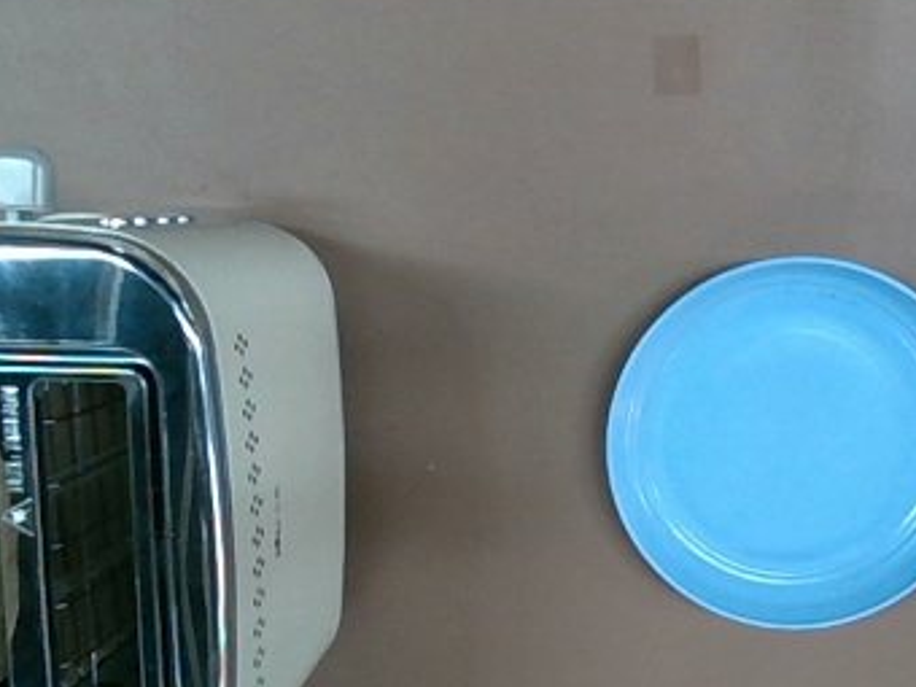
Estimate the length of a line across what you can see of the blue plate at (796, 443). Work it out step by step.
Real size ≈ 19.9 cm
Opposite edges: (797, 257), (797, 629)
Size in the image = 629 − 257 = 372 px
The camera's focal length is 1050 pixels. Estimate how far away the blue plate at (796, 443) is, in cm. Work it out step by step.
Depth = focal length × real size ÷ size in the image = 1050 × 19.9 ÷ 372 = 56.2 cm
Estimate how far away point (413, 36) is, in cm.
53.5
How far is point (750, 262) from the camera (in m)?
0.55
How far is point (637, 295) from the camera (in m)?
0.55
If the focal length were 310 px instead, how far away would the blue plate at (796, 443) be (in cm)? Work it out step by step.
Depth = focal length × real size ÷ size in the image = 310 × 19.9 ÷ 372 = 16.6 cm
